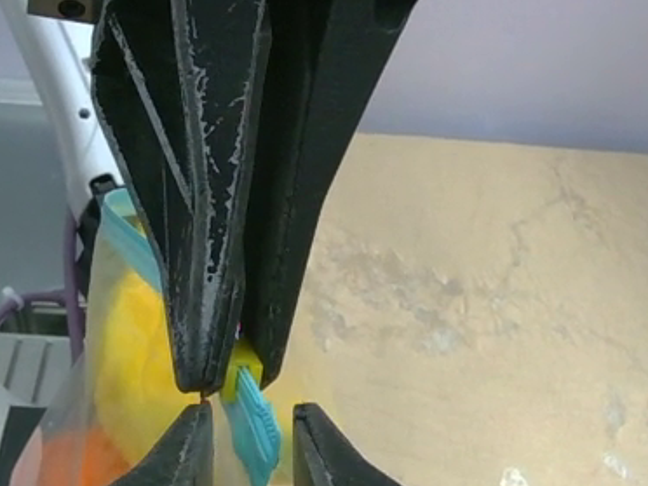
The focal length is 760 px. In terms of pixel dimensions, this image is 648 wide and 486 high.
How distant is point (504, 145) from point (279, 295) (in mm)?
595

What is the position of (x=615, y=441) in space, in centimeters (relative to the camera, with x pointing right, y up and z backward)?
(18.7, -12.9, -49.8)

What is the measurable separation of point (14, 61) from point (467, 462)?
50.0 cm

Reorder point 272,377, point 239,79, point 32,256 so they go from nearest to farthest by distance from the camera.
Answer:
1. point 239,79
2. point 272,377
3. point 32,256

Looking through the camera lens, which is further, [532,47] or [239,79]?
[532,47]

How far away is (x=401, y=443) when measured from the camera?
0.474 m

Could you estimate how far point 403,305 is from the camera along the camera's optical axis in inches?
21.84

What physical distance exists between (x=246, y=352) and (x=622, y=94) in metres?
0.653

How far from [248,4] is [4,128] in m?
0.562

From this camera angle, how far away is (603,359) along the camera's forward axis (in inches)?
21.45

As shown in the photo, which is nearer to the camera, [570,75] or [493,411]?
[493,411]

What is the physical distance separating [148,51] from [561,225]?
538mm

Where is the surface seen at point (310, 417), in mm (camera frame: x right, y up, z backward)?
(-2, -28, -121)

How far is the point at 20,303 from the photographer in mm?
494

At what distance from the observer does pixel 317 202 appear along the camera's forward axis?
0.145m

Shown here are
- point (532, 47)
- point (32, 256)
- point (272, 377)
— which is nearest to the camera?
point (272, 377)

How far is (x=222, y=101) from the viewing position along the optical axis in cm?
13.1

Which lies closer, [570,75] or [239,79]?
[239,79]

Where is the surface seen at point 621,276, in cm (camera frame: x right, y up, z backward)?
(23.0, -2.7, -60.8)

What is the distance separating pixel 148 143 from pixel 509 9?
0.550 metres

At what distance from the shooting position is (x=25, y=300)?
0.497 m

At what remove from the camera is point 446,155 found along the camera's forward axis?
2.250 feet

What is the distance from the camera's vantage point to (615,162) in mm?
713
